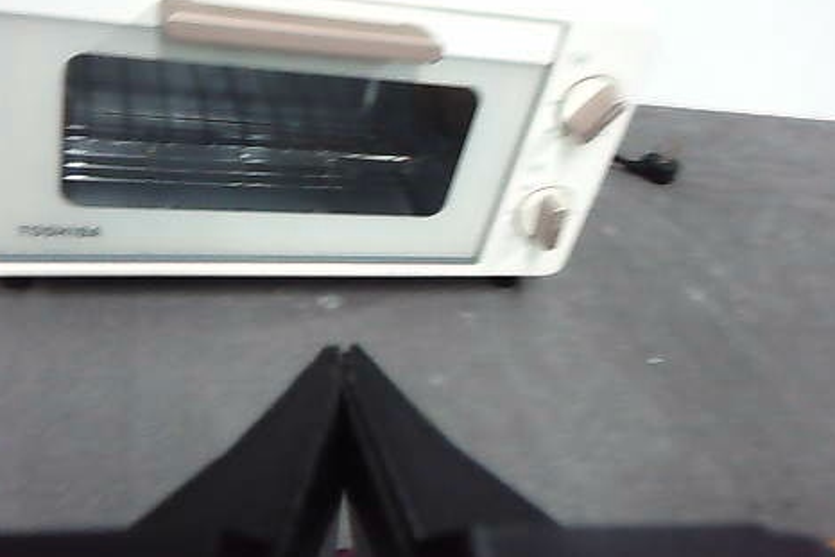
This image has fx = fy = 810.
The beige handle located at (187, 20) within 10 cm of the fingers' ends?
no
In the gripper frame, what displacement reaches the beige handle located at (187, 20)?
left by 6.9 cm, up by 2.4 cm, forward by 25.8 cm
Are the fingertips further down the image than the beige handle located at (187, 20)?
yes
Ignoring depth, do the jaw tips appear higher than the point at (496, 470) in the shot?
yes
